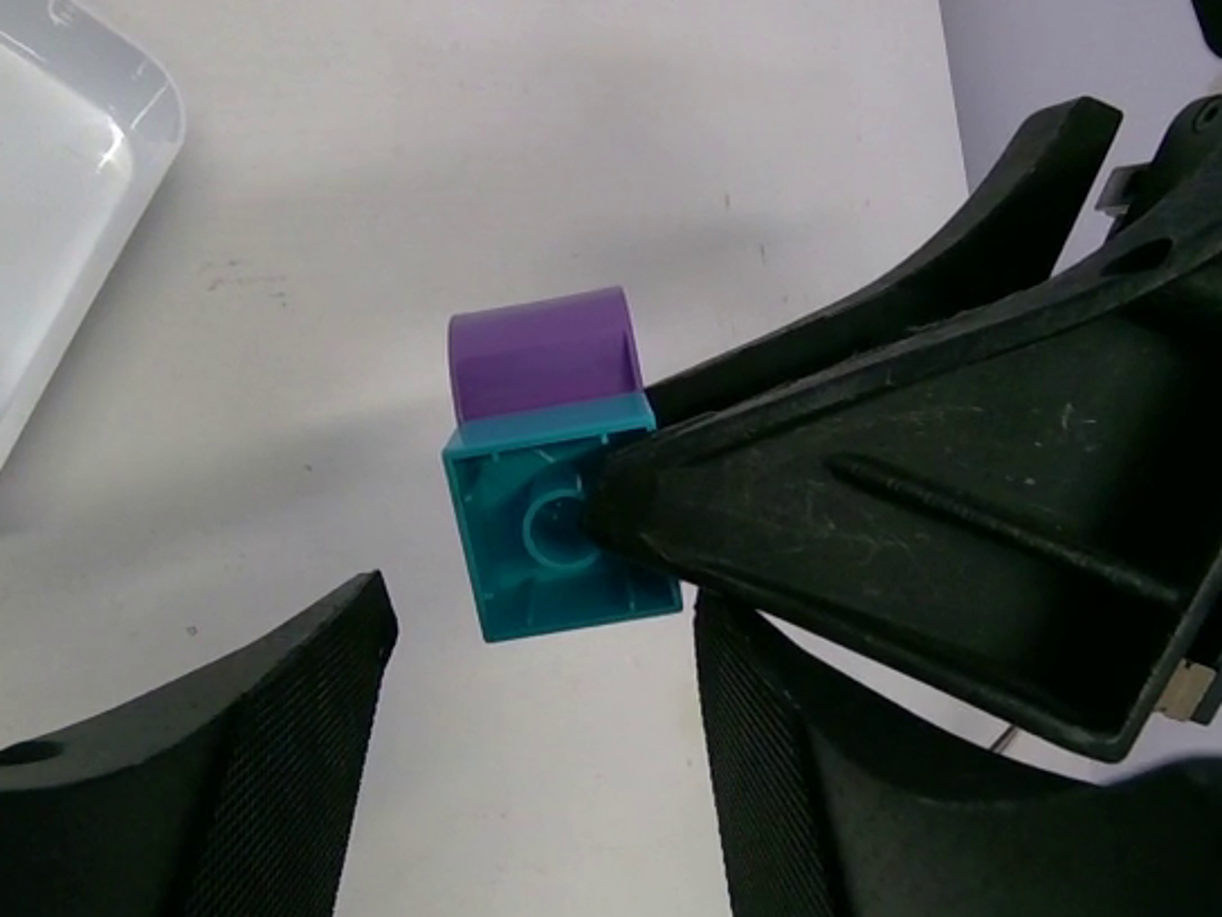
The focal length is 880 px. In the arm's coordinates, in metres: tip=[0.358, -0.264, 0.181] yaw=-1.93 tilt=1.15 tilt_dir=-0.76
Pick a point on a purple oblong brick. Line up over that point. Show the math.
Purple oblong brick: at (546, 353)
Spot straight below the gripper: (537, 593)
Error right in the image ≈ -0.009 m
Error up in the image ≈ 0.037 m
Image right, in the arm's axes = (cos(yaw), sin(yaw)) = (cos(-1.93), sin(-1.93)) = (-0.352, -0.936)
Image up, in the arm's axes = (-sin(yaw), cos(yaw)) = (0.936, -0.352)
Move = error right × image right + error up × image up = -0.009 × (-0.352, -0.936) + 0.037 × (0.936, -0.352) = (0.038, -0.005) m
Goal = tip + move = (0.358, -0.264) + (0.038, -0.005) = (0.396, -0.269) m
Length of the move = √(0.038² + (-0.005)²) = 0.038 m
Lined up before moving (within 0.02 m)? 0.038 ≥ 0.02, so no
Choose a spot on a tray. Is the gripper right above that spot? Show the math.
Tray: at (19, 133)
Spot straight below the gripper: (537, 593)
Error right in the image ≈ -0.061 m
Error up in the image ≈ 0.126 m
Image right, in the arm's axes = (cos(yaw), sin(yaw)) = (cos(-1.93), sin(-1.93)) = (-0.352, -0.936)
Image up, in the arm's axes = (-sin(yaw), cos(yaw)) = (0.936, -0.352)
Move = error right × image right + error up × image up = -0.061 × (-0.352, -0.936) + 0.126 × (0.936, -0.352) = (0.139, 0.013) m
Goal = tip + move = (0.358, -0.264) + (0.139, 0.013) = (0.497, -0.251) m
Length of the move = √(0.139² + 0.013²) = 0.140 m
Lined up (within 0.02 m)? 0.140 ≥ 0.02, so no
